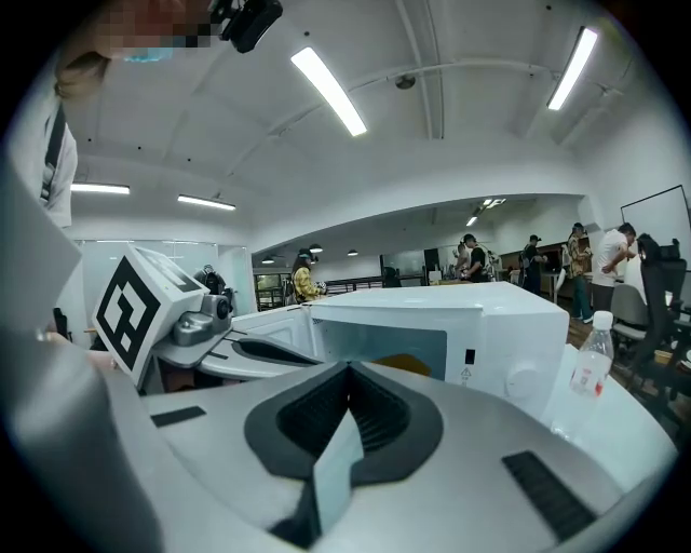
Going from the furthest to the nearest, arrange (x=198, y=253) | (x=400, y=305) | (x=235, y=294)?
(x=235, y=294)
(x=198, y=253)
(x=400, y=305)

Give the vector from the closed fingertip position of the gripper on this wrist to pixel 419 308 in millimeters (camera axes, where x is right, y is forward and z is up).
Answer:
(104, 106, 14)

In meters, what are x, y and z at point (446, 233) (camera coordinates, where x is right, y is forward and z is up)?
(2.891, 4.313, 1.351)

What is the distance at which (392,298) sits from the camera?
12.26 inches

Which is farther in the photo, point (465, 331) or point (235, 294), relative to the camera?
point (235, 294)

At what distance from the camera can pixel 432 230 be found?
14.567 ft

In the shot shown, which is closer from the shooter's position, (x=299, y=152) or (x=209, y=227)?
(x=299, y=152)

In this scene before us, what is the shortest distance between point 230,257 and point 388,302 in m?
5.09

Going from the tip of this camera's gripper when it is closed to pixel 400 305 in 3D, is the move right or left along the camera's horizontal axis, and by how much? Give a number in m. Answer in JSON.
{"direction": "right", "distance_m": 0.088}

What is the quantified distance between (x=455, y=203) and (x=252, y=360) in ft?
10.24

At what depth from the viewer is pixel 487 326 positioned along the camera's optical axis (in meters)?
0.14

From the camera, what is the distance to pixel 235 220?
3855 millimetres

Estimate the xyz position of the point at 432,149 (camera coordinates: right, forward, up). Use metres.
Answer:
(1.436, 2.177, 2.223)

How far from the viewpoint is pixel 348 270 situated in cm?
484.2

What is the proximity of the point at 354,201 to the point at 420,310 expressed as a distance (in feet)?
9.94

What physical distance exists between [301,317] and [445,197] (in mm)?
2851

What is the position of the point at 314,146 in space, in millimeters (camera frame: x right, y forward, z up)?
(-621, 2503, 2466)

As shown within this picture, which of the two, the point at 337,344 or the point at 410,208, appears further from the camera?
the point at 410,208

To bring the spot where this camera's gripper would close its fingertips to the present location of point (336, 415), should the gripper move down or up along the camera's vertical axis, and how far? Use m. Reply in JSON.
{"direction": "down", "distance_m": 0.032}

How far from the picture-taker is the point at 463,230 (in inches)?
163.23

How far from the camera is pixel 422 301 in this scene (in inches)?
9.90

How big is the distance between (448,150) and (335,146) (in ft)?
6.60

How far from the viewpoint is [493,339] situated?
13.5 cm

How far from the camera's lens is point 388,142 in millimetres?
2448

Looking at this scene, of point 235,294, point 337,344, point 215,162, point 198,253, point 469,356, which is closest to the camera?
point 469,356

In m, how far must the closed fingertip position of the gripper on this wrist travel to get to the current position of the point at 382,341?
0.46

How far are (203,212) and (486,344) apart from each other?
5.11 metres
